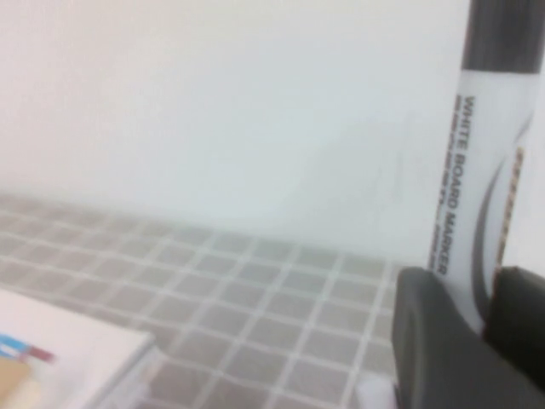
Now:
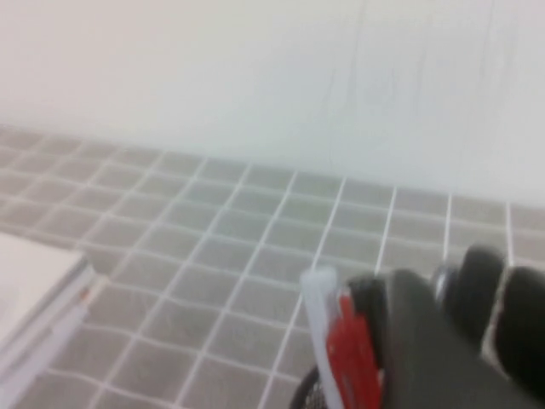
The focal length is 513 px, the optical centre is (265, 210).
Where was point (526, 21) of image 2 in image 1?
out of view
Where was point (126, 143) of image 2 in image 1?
[177, 220]
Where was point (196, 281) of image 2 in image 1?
[247, 358]
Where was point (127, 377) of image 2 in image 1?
out of view
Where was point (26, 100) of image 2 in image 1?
[88, 181]
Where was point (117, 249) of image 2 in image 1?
[172, 324]
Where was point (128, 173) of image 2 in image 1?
[179, 249]
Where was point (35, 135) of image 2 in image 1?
[93, 213]
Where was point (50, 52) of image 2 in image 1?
[113, 140]
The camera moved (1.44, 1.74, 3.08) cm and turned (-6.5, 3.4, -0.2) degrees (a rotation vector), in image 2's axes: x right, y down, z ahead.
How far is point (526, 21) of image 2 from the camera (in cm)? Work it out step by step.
Match in image 1: out of view, so can't triangulate
Depth by eye ≈ 38.0 cm
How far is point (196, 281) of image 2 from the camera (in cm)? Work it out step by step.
Match in image 1: (247, 358)
Lens distortion: small
With the camera's turn undone = (247, 358) rotated by (6.5, -3.4, 0.2) degrees = (217, 297)
Shift in x = 217 − 196 = 21 px
Pixels from centre = 217 − 265 = -48 px
Depth = (focal length × move right − pixels from centre × move ahead) / shift = (513 × 1.44 − (-48) × 3.08) / 21 = (738.72 − (-147.84)) / 21 = 886.56 / 21 = 42.2 cm
